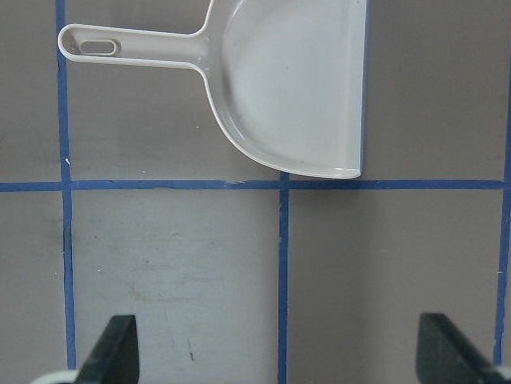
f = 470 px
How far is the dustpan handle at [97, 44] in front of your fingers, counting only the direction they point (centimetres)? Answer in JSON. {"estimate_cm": 30.4}
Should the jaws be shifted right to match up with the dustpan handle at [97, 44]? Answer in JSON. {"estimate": false}
